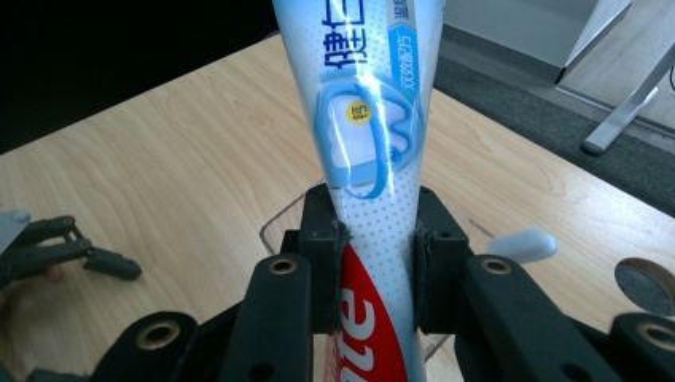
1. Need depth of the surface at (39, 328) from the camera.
27.6 cm.
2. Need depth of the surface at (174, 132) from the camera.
41.3 cm.
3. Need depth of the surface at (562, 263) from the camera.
29.3 cm.
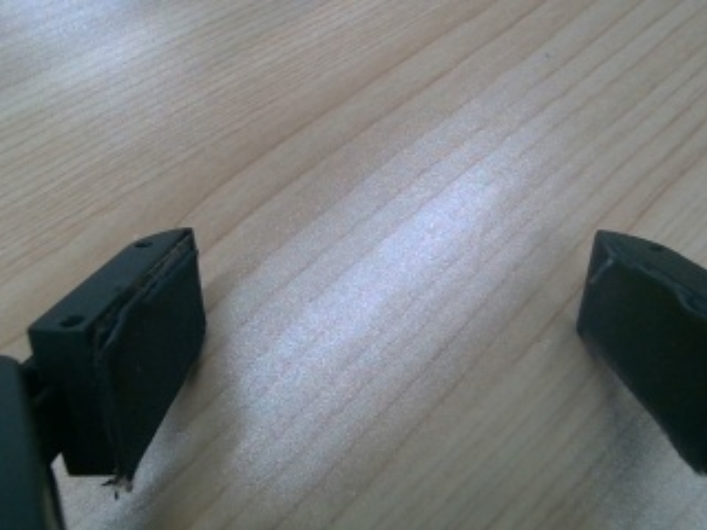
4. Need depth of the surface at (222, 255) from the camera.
11.2 cm.
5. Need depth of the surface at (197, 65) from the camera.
13.5 cm.
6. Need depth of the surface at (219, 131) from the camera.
12.6 cm.
